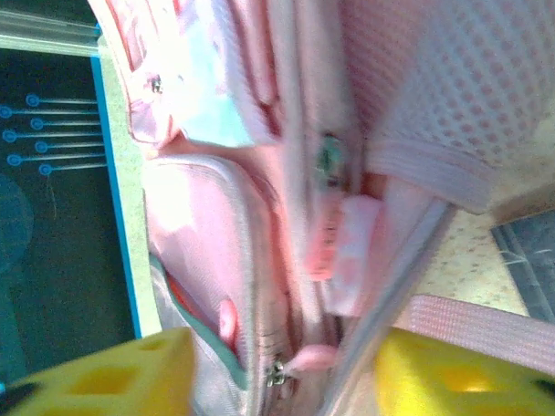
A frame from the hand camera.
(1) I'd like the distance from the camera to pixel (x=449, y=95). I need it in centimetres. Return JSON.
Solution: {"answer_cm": 7.8}
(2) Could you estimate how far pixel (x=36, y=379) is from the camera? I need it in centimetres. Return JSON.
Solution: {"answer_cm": 6.5}
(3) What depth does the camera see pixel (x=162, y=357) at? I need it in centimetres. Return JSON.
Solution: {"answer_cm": 7.3}
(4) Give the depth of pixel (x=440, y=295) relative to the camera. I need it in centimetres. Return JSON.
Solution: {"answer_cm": 19.2}
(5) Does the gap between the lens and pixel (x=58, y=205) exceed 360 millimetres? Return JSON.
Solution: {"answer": true}
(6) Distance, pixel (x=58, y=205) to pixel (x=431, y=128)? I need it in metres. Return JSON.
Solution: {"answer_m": 0.659}
